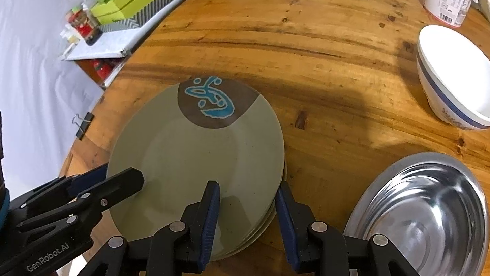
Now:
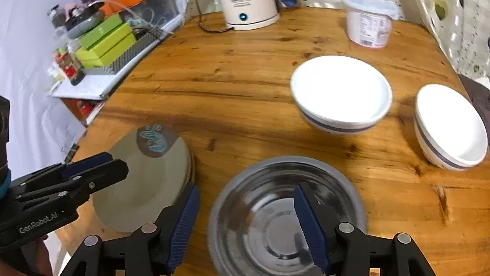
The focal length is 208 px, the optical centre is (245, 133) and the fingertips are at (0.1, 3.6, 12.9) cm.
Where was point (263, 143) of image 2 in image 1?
[373, 124]
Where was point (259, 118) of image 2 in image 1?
[361, 88]
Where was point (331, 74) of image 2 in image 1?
[451, 49]
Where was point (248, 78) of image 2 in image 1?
[331, 34]
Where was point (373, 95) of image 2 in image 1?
[482, 85]
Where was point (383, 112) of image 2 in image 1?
out of view
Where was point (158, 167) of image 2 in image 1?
[221, 142]
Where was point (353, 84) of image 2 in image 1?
[465, 66]
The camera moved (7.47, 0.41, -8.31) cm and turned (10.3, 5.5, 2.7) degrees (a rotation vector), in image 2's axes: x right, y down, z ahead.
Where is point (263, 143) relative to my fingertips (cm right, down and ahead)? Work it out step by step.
Same point in image 1: (373, 124)
Lens distortion: too large to triangulate
Depth: about 25.0 cm
Right of the camera = (x - centre x) * depth / focal length = (263 - 245) * 25.0 / 208 = 2.2 cm
Down from the camera = (y - centre y) * depth / focal length = (143 - 133) * 25.0 / 208 = 1.2 cm
From the fingertips = (right, down, depth) - fingertips = (2.2, 1.2, 25.0) - (0.1, 3.6, 12.9) = (2.1, -2.4, 12.1) cm
Between the fingers? no
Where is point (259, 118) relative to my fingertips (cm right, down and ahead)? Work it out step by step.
Same point in image 1: (361, 88)
Lens distortion: too large to triangulate
Depth: about 27.5 cm
Right of the camera: about 2.0 cm
Down from the camera: about -1.9 cm
From the fingertips = (right, down, depth) - fingertips = (2.0, -1.9, 27.5) - (0.1, 3.6, 12.9) = (1.9, -5.5, 14.6) cm
Between the fingers? no
